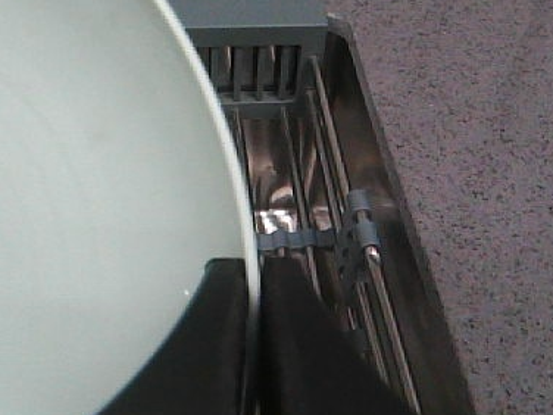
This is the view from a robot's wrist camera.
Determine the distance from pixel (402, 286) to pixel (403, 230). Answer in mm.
30 mm
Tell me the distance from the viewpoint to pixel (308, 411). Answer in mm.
76 mm
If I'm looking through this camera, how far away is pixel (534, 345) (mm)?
338 mm
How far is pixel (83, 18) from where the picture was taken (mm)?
138 mm
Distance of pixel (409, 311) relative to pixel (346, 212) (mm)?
72 mm
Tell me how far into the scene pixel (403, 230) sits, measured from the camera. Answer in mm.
378 mm
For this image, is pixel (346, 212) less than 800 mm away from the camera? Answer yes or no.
yes
